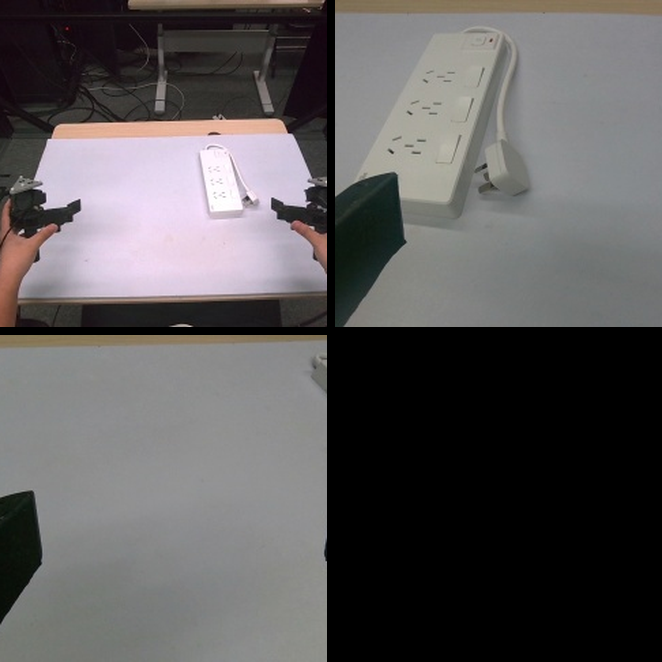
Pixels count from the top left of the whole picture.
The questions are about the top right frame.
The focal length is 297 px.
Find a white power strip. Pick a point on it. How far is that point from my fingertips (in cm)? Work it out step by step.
Where the fingertips would meet: pixel (540, 185), depth ≈ 11.2 cm
White power strip: pixel (433, 123), depth ≈ 26.0 cm
Ahead = object depth - fingertip depth = 26.0 - 11.2 = 14.8 cm
Right of the fingertips ≈ -8.2 cm
Down from the fingertips ≈ -4.4 cm
Total distance = √(ahead² + right² + down²) = √(14.8² + (-8.2)² + (-4.4)²) = 17.5 cm
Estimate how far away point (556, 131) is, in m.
0.27
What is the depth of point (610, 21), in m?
0.36
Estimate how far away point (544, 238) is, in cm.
21.6
